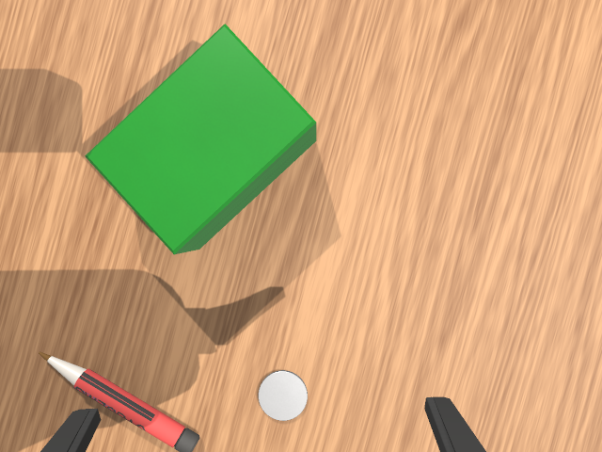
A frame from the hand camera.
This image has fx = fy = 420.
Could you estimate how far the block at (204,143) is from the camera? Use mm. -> 168 mm
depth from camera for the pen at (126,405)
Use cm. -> 20.0 cm
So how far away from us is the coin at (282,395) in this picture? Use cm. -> 20.5 cm
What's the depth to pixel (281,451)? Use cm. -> 20.7 cm
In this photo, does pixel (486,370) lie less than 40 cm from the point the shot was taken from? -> yes
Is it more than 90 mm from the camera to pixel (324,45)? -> yes
